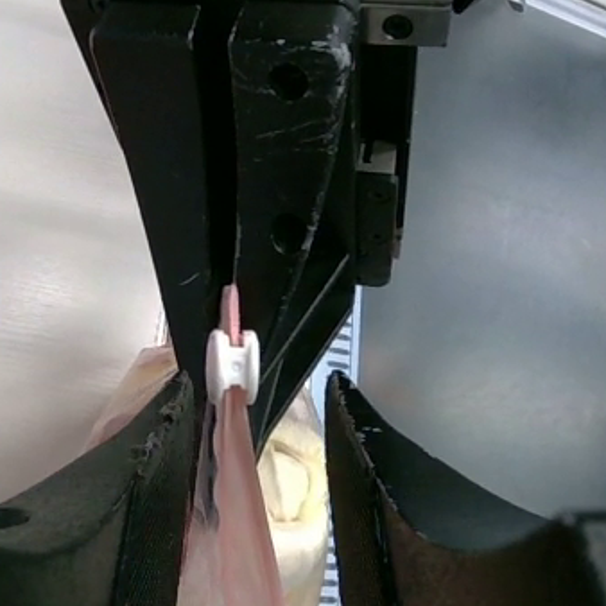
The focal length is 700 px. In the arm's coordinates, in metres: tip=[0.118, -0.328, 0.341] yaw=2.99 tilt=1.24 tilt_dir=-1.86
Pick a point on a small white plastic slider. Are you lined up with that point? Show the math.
Small white plastic slider: pixel (230, 364)
Going straight down, the gripper lands at: (242, 394)
Offset right in the picture: about -0.004 m
Offset up in the picture: about 0.005 m
Picture right, in the arm's axes = (cos(yaw), sin(yaw)) = (cos(2.99), sin(2.99)) = (-0.989, 0.151)
Picture up, in the arm's axes = (-sin(yaw), cos(yaw)) = (-0.151, -0.989)
Move = offset right * picture right + offset up * picture up = -0.004 * (-0.989, 0.151) + 0.005 * (-0.151, -0.989) = (0.003, -0.006) m
Goal = tip + move = (0.118, -0.328) + (0.003, -0.006) = (0.121, -0.334) m
Length of the move = sqrt(0.003^2 + (-0.006)^2) = 0.007 m
Lined up (within 0.02 m)? 0.007 < 0.02, so yes
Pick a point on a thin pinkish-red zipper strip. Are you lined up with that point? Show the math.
Thin pinkish-red zipper strip: pixel (242, 585)
Going straight down, the gripper lands at: (242, 394)
Offset right in the picture: about 0.003 m
Offset up in the picture: about -0.041 m
Picture right, in the arm's axes = (cos(yaw), sin(yaw)) = (cos(2.99), sin(2.99)) = (-0.989, 0.151)
Picture up, in the arm's axes = (-sin(yaw), cos(yaw)) = (-0.151, -0.989)
Move = offset right * picture right + offset up * picture up = 0.003 * (-0.989, 0.151) + (-0.041) * (-0.151, -0.989) = (0.003, 0.041) m
Goal = tip + move = (0.118, -0.328) + (0.003, 0.041) = (0.121, -0.287) m
Length of the move = sqrt(0.003^2 + 0.041^2) = 0.041 m
Lined up (within 0.02 m)? 0.041 >= 0.02, so no
